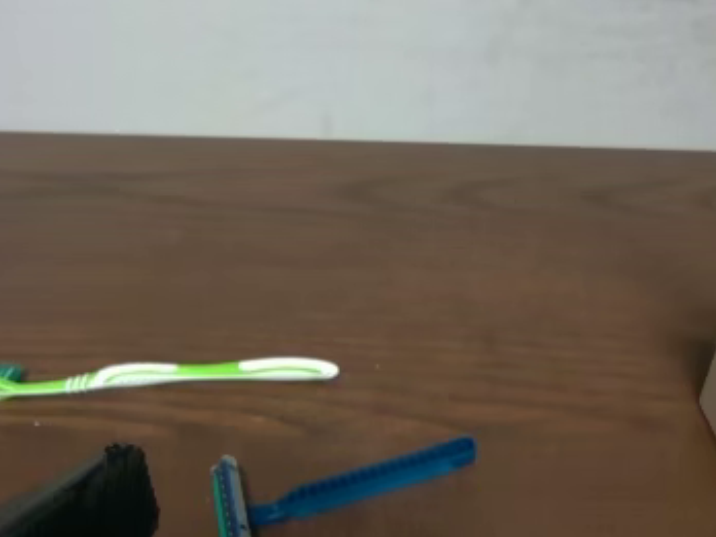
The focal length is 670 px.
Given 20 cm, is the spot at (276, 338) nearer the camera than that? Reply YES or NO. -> NO
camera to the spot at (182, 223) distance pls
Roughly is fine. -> Maybe 50 cm.
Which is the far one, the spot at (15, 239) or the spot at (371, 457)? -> My answer is the spot at (15, 239).
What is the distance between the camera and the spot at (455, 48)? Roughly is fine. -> The spot at (455, 48) sits about 57 cm away.
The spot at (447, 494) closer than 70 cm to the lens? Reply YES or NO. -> YES
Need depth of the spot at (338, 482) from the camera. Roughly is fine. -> About 30 cm.
